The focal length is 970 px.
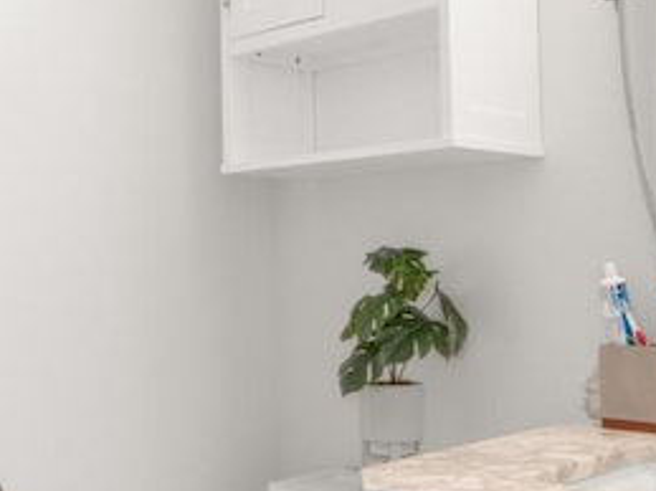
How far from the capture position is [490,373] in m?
1.65

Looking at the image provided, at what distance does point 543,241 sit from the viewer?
157cm

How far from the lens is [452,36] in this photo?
1.43m

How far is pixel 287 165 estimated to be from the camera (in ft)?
5.65

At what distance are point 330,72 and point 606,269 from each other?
0.74 meters

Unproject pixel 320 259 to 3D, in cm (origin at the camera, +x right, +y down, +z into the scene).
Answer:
(-1, 3, 197)

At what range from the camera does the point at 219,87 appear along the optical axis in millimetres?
1970

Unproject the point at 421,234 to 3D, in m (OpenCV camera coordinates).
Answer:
(0.17, -0.02, 1.77)

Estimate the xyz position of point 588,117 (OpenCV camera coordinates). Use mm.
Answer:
(413, -202, 1512)

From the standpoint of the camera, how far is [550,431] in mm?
1422

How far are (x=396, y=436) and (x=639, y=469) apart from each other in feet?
1.58

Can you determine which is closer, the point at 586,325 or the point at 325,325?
the point at 586,325

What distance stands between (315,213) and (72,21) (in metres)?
0.58

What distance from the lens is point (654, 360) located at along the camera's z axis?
4.38ft

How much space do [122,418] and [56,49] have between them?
662 mm

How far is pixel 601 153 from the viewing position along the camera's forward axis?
1496 mm

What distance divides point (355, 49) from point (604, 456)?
2.94 feet

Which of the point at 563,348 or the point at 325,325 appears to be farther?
the point at 325,325

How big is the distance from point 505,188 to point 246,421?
735mm

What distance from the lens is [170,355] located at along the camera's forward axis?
73.3 inches

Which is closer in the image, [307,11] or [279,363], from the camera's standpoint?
[307,11]
